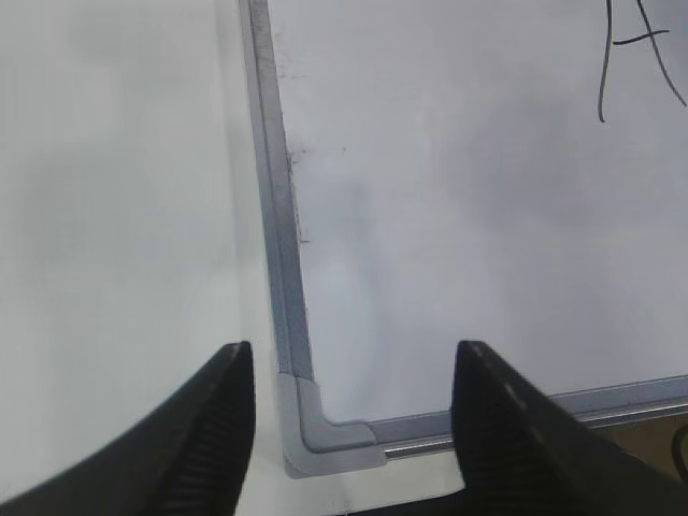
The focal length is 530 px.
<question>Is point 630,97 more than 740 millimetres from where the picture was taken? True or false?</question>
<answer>False</answer>
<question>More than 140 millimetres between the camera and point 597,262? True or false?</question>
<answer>True</answer>
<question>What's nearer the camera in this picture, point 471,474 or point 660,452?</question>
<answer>Point 471,474</answer>
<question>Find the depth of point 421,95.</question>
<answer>Roughly 319 millimetres</answer>
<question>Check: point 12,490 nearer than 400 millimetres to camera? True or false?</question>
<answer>True</answer>
